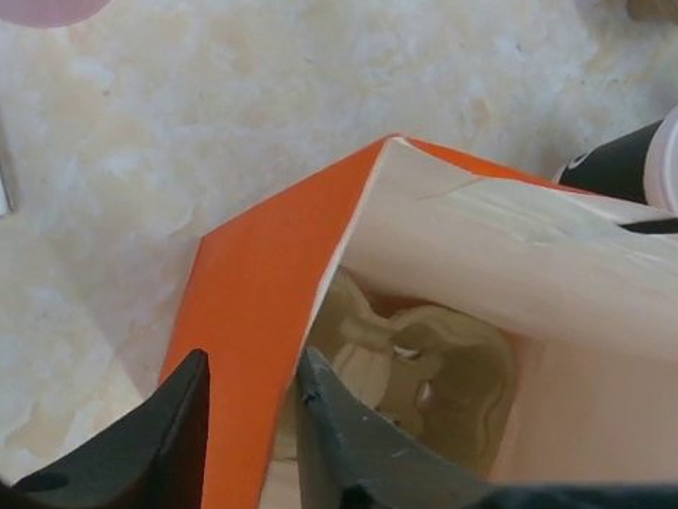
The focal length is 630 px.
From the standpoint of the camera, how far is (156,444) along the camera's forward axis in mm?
84

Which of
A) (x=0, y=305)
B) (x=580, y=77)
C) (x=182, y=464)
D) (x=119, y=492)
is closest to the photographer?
(x=119, y=492)

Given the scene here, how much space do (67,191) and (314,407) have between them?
292 mm

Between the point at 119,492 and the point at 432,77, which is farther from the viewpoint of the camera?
the point at 432,77

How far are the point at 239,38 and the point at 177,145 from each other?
80mm

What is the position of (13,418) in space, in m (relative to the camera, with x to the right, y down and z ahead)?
(-0.184, 0.093, 0.329)

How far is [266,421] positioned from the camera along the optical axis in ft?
0.454

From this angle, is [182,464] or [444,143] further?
[444,143]

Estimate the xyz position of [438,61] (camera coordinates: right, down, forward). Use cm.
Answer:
(6.6, -13.0, 44.2)

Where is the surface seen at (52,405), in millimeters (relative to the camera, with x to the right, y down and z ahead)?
(-164, 87, 337)

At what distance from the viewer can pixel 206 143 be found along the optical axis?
0.379 metres

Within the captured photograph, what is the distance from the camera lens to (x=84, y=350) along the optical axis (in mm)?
345

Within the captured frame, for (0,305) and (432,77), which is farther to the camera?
(432,77)

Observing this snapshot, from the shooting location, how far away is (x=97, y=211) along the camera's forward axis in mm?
353

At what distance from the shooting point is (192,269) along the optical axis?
0.353 meters

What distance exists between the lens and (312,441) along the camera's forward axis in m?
0.102

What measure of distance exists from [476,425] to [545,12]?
30.1 centimetres

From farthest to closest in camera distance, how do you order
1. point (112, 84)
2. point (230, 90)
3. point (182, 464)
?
point (230, 90) → point (112, 84) → point (182, 464)

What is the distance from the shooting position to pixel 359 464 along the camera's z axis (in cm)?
7.9

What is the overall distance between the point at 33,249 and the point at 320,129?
0.629ft

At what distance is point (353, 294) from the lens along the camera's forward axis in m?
0.341

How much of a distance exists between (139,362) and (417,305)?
0.164m

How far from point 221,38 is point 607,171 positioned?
25.2cm
